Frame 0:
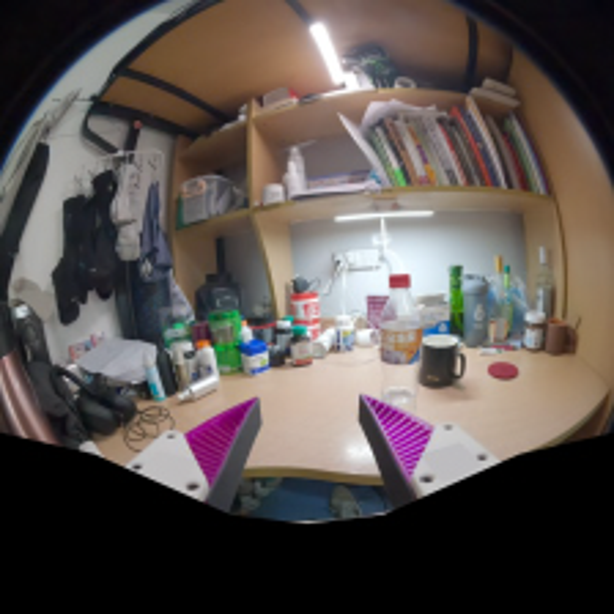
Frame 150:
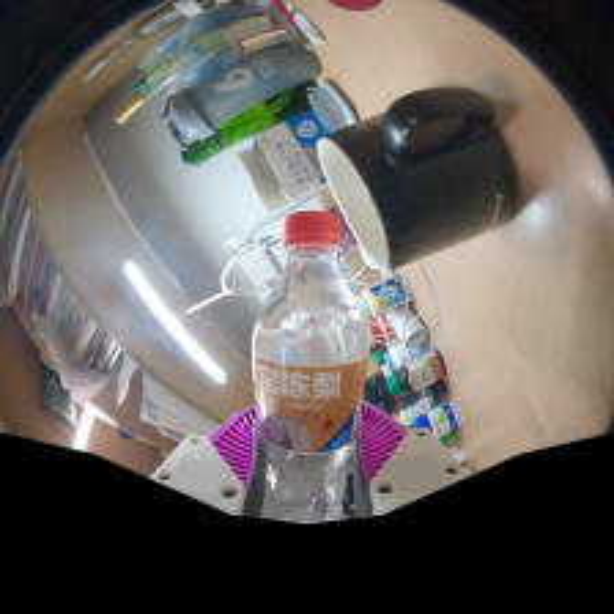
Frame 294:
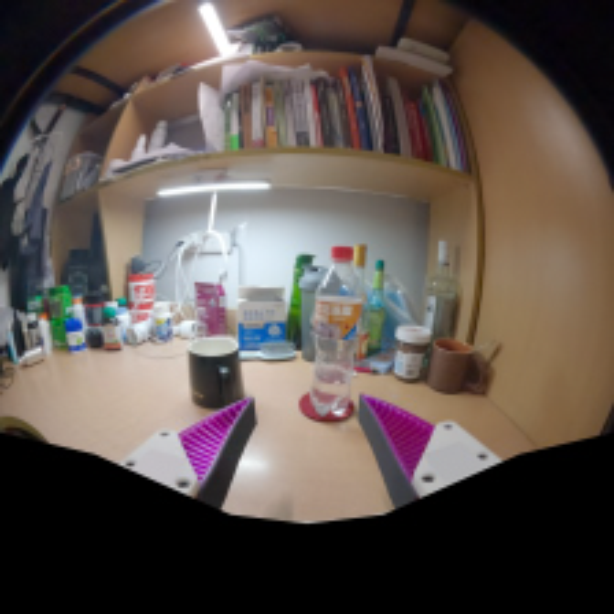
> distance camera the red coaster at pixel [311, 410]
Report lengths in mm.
370 mm
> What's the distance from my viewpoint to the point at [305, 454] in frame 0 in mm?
312 mm
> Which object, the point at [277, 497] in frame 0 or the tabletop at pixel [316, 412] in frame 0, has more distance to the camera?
The point at [277, 497] in frame 0
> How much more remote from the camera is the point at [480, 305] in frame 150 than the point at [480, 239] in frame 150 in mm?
42 mm
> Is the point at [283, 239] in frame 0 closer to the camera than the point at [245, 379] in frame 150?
No
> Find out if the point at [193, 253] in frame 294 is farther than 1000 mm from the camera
No
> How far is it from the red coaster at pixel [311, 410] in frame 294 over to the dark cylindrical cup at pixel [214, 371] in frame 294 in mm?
167 mm
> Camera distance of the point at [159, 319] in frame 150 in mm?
368 mm
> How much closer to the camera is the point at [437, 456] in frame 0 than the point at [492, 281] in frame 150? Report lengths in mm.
93 mm
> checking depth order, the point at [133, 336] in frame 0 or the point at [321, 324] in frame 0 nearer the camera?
The point at [133, 336] in frame 0
